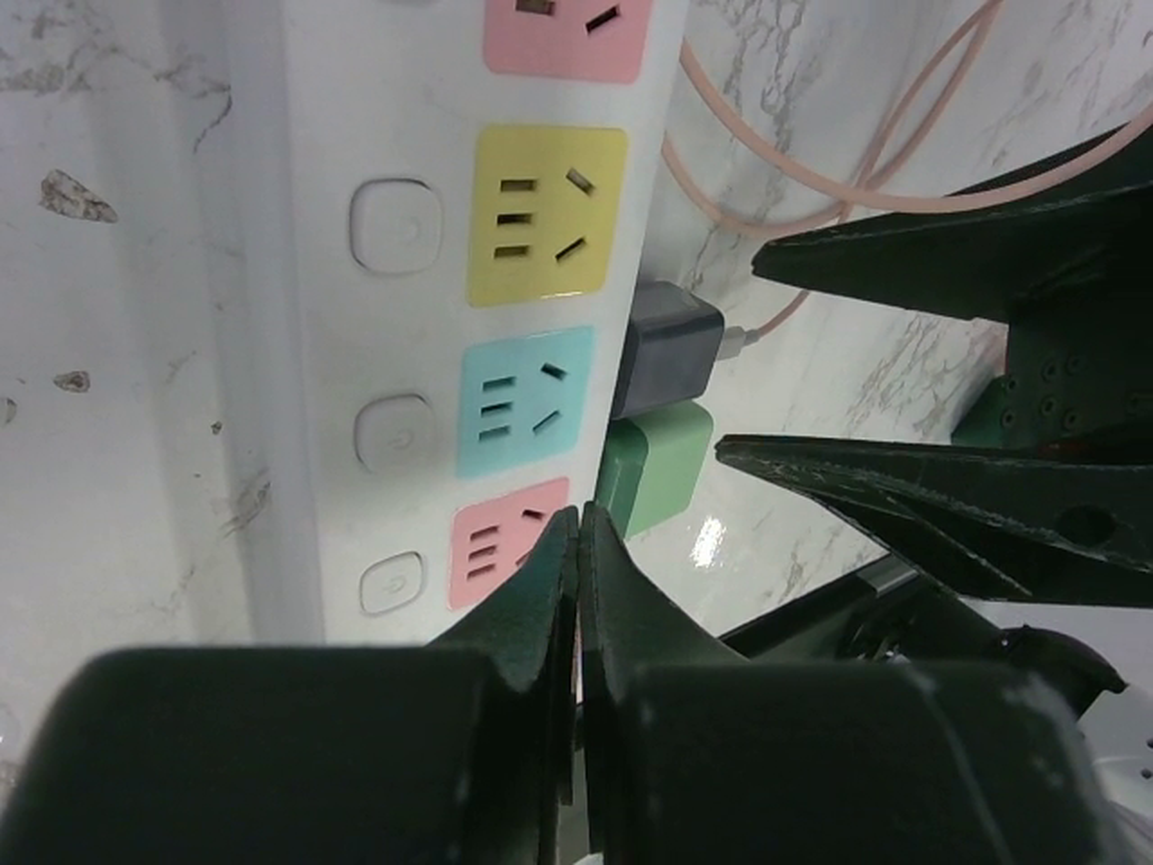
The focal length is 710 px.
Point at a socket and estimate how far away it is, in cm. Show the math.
Position in the image: (546, 193)
Opposite edges: (543, 298), (553, 127)
Apparent size = sqrt((553 - 543)^2 + (298 - 127)^2) = 171 px
Actual size ≈ 3.3 cm
Depth = focal length * actual size / apparent size = 710 * 3.3 / 171 = 13.7 cm
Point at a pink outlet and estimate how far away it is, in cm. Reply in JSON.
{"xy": [586, 40], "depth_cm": 12.3}
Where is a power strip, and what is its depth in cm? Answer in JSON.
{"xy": [451, 157], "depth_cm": 11.9}
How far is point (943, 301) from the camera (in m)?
0.195
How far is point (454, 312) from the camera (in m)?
0.136
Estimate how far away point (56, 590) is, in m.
0.148
